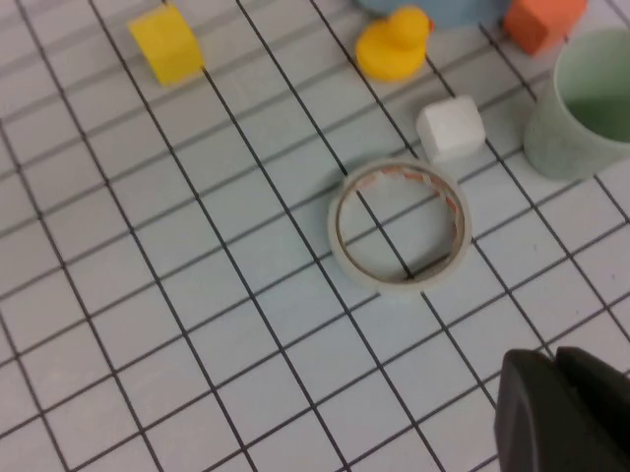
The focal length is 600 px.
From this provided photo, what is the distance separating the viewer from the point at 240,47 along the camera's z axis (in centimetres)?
44.3

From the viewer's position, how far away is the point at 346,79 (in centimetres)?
43.3

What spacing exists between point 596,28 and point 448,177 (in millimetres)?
178

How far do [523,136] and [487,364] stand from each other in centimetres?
16.1

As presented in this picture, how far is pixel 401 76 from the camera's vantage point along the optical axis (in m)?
0.421

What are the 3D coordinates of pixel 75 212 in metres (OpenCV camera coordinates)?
(-0.161, -0.020, 0.404)

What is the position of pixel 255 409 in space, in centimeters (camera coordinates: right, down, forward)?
(-3.7, 10.2, 36.5)

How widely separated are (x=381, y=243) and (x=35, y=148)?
247 mm

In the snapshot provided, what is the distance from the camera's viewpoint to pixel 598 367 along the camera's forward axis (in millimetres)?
103

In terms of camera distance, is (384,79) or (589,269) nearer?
(589,269)

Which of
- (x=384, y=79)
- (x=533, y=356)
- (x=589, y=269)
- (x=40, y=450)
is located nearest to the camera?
(x=533, y=356)

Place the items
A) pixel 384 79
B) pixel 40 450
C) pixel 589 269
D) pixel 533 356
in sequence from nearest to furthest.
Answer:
1. pixel 533 356
2. pixel 40 450
3. pixel 589 269
4. pixel 384 79

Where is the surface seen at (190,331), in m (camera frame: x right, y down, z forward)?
(-0.080, 0.057, 0.379)

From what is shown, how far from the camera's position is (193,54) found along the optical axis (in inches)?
16.37

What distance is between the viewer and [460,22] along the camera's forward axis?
44.4cm

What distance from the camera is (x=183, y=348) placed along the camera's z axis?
37.6cm

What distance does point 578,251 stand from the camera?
15.53 inches

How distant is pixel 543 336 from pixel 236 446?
202 mm

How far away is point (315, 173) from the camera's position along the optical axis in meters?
0.410

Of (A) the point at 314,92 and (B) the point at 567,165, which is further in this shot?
(A) the point at 314,92

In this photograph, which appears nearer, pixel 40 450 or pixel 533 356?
pixel 533 356

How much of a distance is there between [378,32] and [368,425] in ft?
0.860

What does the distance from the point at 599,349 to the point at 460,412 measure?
0.097 m
